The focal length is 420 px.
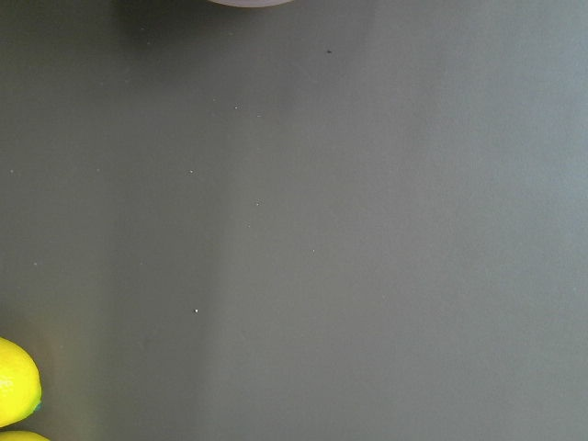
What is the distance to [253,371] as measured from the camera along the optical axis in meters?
0.36

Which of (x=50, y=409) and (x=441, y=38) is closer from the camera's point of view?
(x=441, y=38)

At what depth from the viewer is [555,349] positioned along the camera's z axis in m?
0.36

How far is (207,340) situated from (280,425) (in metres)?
0.10

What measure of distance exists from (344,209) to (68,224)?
22.9 centimetres

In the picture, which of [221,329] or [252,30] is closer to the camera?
[252,30]

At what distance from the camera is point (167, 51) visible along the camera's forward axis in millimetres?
337

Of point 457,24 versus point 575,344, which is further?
point 575,344

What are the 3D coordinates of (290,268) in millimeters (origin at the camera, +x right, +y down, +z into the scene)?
(-4, 41, 355)

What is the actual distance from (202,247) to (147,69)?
15.0cm

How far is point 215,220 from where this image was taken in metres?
0.35

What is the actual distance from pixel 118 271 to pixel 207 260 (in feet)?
0.24

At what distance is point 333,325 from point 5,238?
0.28 m

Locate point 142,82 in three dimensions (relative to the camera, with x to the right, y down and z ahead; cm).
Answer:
(-12.2, -10.9, 33.9)

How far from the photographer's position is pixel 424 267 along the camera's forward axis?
355 millimetres

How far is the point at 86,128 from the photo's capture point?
343 mm

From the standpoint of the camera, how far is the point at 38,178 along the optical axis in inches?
13.66

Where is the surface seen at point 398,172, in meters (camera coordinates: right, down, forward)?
(0.084, -0.038, 0.347)

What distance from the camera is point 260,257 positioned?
0.35m

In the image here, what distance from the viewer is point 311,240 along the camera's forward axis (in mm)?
352

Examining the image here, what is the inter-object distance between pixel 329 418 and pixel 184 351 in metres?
0.14
